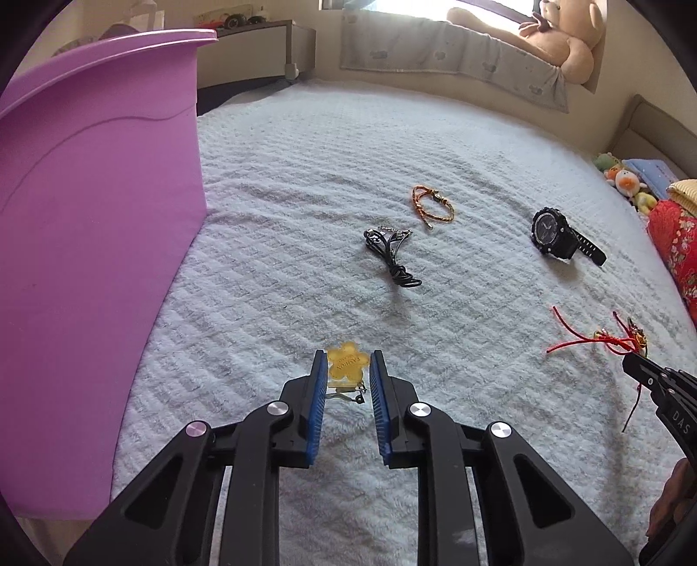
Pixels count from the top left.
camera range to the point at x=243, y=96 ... 63 centimeters
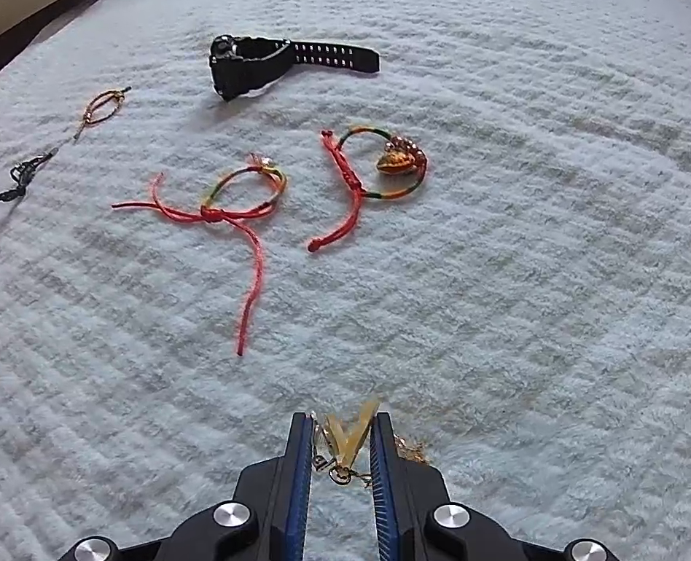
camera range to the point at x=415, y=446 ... 16 centimeters
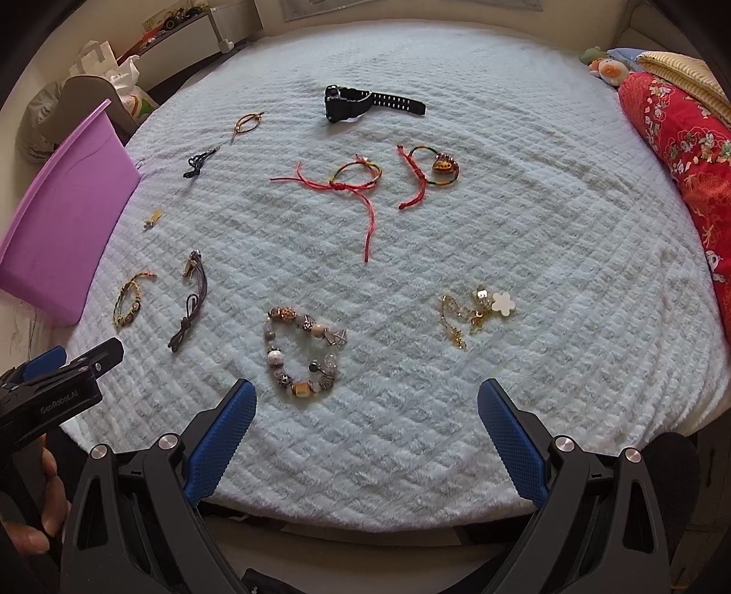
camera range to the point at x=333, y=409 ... 18 centimeters
